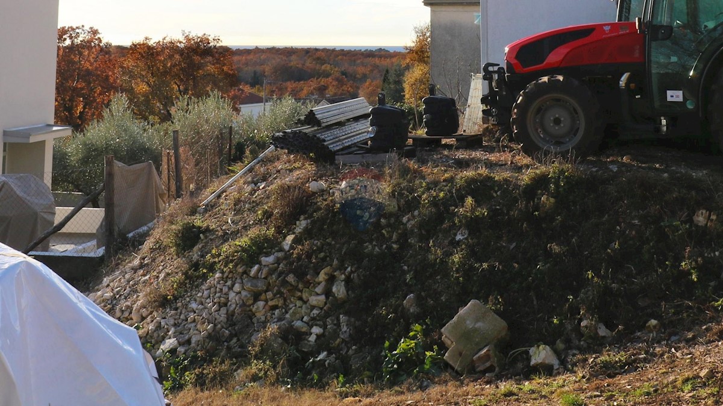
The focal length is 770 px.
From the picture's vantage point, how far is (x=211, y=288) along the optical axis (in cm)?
1000

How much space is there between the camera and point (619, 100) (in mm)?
10305

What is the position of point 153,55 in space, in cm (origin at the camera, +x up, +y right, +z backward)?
(858, -1212, -4509)

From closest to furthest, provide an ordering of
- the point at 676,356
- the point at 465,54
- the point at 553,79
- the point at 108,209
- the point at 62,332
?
the point at 62,332 → the point at 676,356 → the point at 553,79 → the point at 108,209 → the point at 465,54

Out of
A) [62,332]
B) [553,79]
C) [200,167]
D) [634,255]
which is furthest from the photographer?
[200,167]

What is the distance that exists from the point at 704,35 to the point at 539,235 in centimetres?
322

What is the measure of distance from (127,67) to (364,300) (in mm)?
39755

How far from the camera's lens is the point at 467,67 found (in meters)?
26.9

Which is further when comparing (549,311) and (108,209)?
(108,209)

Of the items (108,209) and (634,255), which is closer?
(634,255)

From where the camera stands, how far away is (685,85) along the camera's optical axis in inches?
378

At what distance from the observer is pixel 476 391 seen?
719 cm

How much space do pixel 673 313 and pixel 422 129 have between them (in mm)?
8826

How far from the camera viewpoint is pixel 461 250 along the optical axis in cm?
919

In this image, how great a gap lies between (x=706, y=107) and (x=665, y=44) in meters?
0.93

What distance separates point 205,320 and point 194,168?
24.9 feet

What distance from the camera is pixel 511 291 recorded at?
8.55 meters

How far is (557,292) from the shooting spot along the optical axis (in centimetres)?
837

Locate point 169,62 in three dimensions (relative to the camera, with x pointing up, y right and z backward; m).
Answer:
(8.17, -11.23, -45.19)

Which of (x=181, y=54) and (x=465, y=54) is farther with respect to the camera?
(x=181, y=54)

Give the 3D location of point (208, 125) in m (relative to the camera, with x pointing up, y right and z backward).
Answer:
(2.20, -4.35, -22.05)

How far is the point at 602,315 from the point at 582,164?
2669 millimetres

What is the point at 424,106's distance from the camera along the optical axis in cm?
1340
